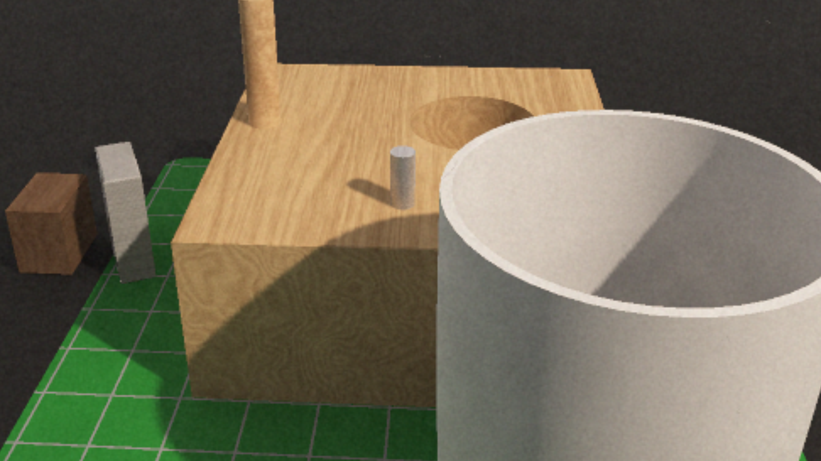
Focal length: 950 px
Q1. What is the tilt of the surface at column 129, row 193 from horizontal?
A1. roughly 90 deg

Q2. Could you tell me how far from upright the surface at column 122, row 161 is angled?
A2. roughly 90 deg

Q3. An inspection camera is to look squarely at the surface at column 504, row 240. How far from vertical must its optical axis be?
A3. roughly 89 deg

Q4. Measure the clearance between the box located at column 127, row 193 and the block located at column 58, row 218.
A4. roughly 1 cm

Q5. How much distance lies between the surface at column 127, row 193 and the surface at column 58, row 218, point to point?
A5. roughly 4 cm

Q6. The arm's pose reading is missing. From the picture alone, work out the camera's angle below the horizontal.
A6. roughly 32 deg

